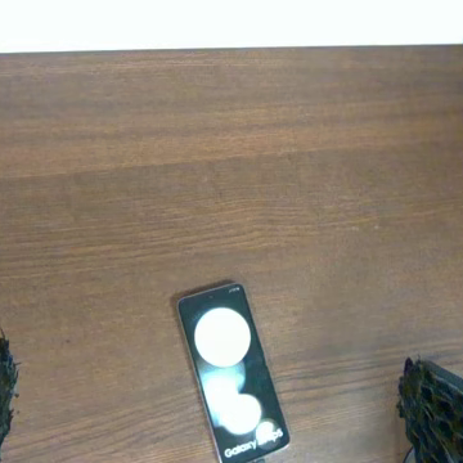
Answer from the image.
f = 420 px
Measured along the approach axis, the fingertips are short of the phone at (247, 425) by 0.209 m.
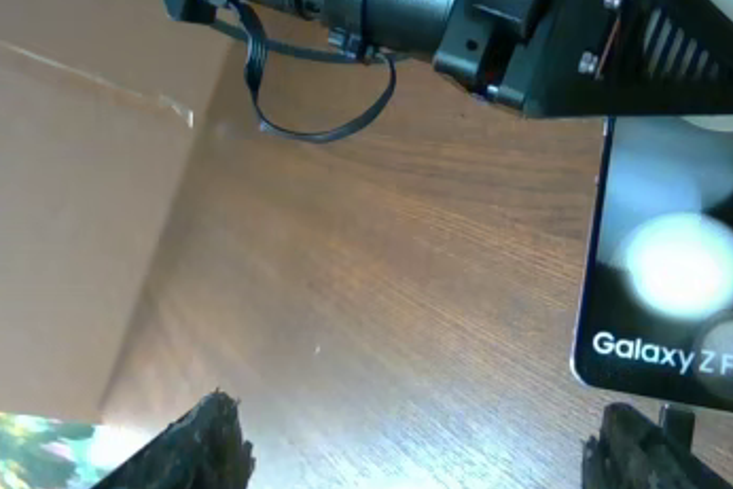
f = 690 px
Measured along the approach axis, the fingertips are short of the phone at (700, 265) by 0.113 m.
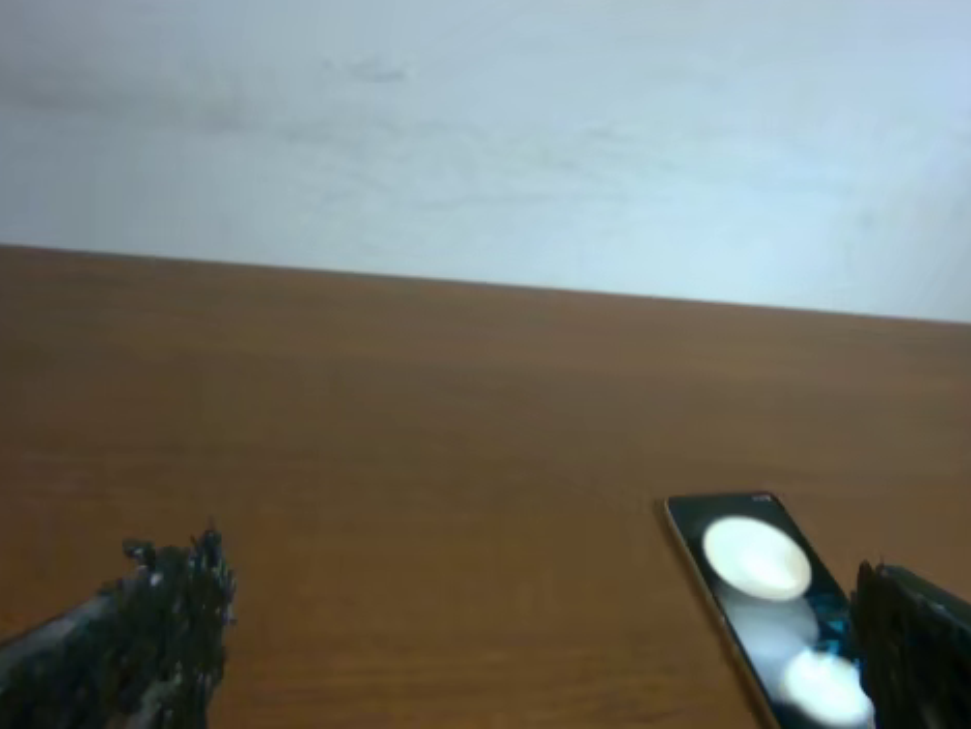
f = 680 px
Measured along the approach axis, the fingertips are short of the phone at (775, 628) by 0.156 m.
